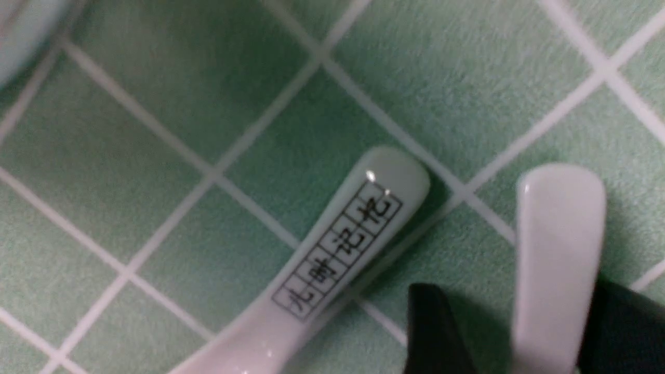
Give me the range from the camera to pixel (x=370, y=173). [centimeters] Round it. 11 centimeters
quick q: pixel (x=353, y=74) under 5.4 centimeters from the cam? nope
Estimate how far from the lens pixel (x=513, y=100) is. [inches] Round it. 4 inches
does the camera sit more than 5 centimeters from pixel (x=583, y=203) yep
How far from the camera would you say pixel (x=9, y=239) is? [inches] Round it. 5 inches
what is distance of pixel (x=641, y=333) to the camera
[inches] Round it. 3 inches
